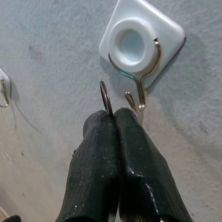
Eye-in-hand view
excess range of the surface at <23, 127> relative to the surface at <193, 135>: 17.1 centimeters
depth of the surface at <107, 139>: 7.0 centimeters
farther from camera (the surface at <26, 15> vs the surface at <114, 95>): the surface at <26, 15>
